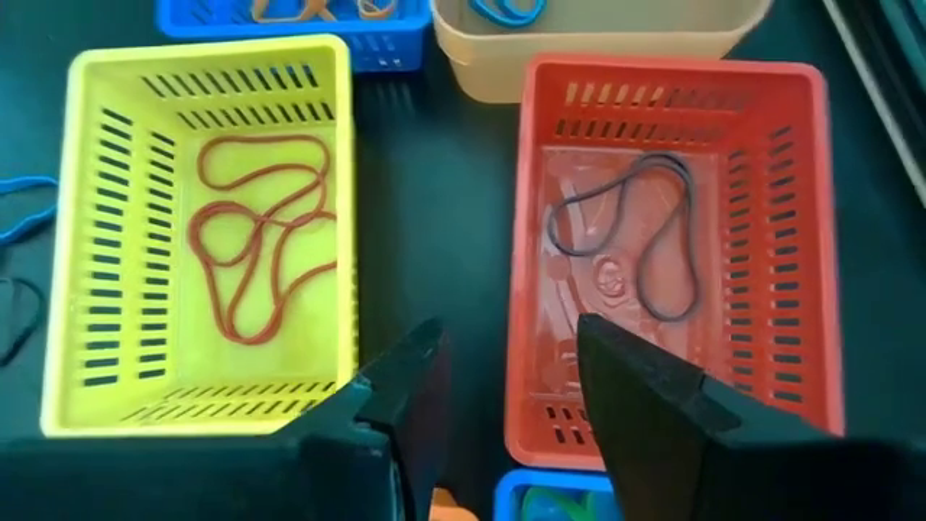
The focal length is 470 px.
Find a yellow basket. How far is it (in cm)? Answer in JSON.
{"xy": [149, 377], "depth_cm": 20.9}
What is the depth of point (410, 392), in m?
0.07
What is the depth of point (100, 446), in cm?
3.5
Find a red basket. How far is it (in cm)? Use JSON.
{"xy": [728, 113], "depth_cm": 20.1}
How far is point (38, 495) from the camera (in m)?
0.04
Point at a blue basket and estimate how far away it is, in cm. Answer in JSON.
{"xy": [384, 41], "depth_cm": 19.7}
